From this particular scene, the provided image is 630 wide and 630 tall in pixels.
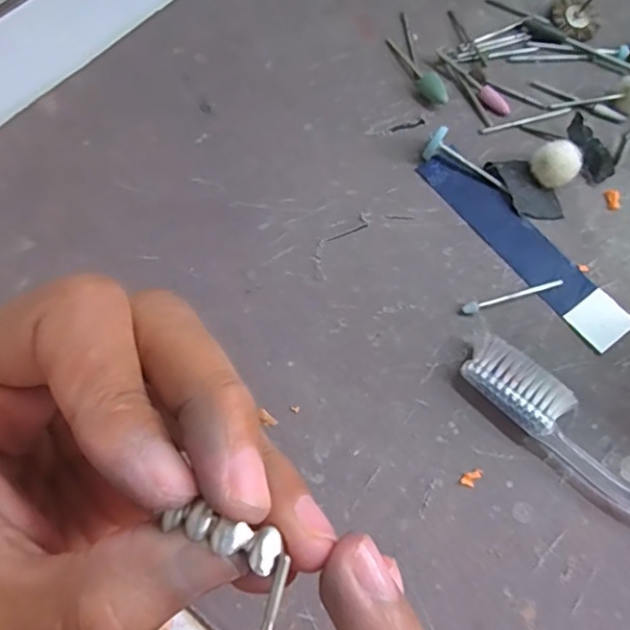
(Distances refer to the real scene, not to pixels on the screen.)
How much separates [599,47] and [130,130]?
222mm

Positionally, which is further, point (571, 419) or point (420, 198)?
point (420, 198)

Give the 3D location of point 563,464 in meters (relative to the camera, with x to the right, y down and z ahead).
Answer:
(0.086, 0.051, 0.195)

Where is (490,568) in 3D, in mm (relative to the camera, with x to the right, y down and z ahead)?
(56, 81, 182)

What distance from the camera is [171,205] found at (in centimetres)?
22.7

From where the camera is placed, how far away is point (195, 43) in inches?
10.17

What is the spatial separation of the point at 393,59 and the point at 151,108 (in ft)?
0.369

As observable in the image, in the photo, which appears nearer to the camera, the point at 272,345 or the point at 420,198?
the point at 272,345

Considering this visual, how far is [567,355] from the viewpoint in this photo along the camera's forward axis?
0.212 m

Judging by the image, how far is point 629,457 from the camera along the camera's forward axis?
7.80 inches

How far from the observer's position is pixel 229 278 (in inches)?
8.51

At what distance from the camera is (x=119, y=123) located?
23.9cm

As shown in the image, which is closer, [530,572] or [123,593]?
[123,593]

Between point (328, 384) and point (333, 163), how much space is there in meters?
0.097

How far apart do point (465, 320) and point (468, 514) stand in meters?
0.070

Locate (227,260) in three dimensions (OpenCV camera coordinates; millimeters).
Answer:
(-34, -21, 219)

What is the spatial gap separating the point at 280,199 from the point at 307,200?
1.1 centimetres

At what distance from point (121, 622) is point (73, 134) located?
0.649 feet

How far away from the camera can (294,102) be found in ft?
0.823

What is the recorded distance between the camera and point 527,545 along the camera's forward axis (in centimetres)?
18.6

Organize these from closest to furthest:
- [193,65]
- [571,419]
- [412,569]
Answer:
[412,569]
[571,419]
[193,65]

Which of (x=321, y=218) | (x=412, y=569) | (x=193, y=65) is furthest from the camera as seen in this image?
(x=193, y=65)

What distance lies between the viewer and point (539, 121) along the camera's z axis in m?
0.253
